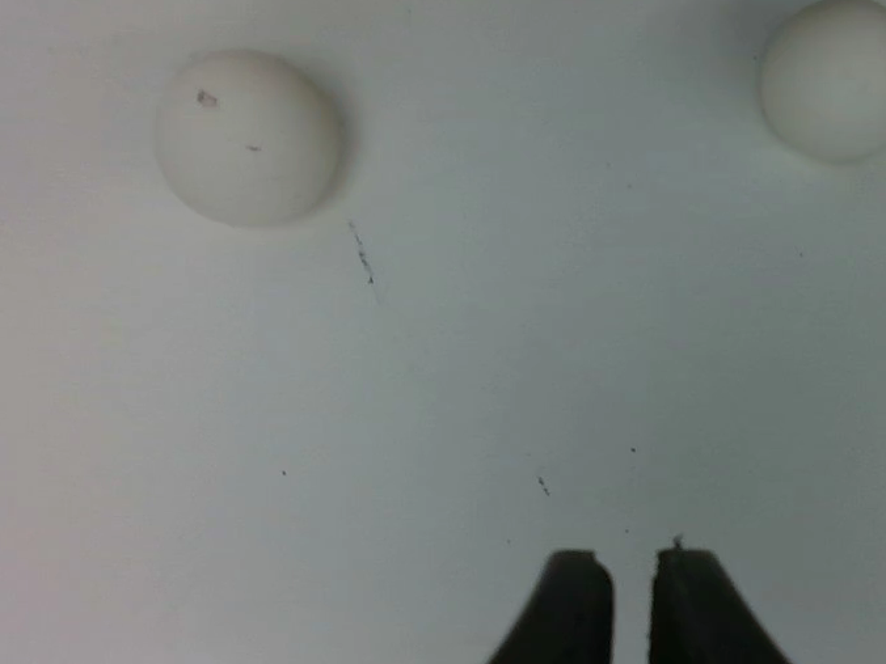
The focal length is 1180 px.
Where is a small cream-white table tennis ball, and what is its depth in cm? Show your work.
Position in the image: (840, 64)
Edges: (804, 152), (878, 4)
Apparent size = √((878 − 804)² + (152 − 4)²) = 165 px
Physical size ≈ 3.9 cm
Distance = focal length × physical size ÷ apparent size = 1180 × 3.9 ÷ 165 = 27.9 cm
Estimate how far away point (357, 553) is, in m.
0.274
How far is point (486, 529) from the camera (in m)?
0.280
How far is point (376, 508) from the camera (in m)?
0.278
